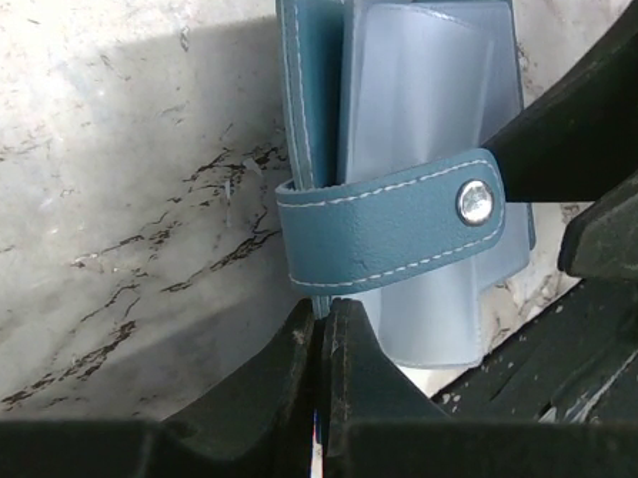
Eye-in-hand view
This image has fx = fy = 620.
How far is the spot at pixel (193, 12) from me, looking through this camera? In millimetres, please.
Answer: 150 mm
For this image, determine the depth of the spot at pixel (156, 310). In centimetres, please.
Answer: 14.9 cm
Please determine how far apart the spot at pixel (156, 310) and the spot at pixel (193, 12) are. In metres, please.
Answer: 0.072 m
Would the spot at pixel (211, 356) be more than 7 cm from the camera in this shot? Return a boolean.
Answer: true
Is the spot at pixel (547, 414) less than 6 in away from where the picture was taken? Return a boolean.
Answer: false
